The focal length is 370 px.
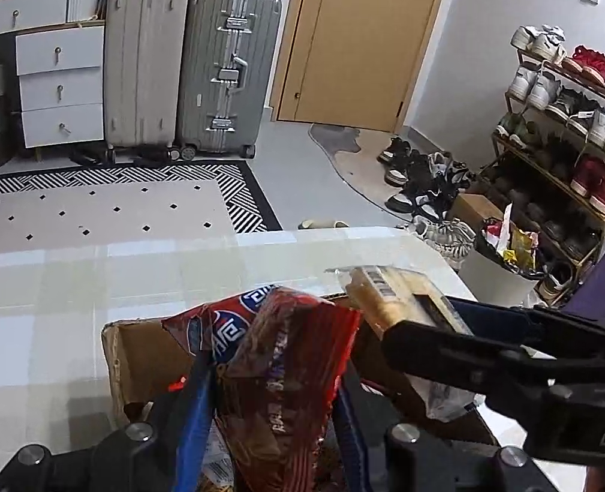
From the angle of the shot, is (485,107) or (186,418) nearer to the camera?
(186,418)

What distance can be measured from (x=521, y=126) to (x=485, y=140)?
1.992ft

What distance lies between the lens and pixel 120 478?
0.187 ft

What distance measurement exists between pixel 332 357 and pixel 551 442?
93mm

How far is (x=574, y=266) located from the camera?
4.966 ft

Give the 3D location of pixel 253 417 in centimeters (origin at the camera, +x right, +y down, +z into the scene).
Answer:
(-1.5, 5.4, 10.5)

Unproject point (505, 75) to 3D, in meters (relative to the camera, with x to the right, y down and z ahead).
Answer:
(1.479, -1.244, 2.146)

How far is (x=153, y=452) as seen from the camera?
0.069m

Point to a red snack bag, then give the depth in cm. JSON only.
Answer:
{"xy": [284, 389], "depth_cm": 10.2}

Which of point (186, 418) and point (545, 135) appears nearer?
point (186, 418)

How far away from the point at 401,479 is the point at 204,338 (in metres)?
0.084

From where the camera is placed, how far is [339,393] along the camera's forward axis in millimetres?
98

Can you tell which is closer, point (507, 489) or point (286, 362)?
point (507, 489)

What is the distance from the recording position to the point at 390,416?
0.290ft

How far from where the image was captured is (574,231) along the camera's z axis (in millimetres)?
1587

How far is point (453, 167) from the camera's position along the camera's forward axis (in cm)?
233.0

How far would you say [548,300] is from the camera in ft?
5.314
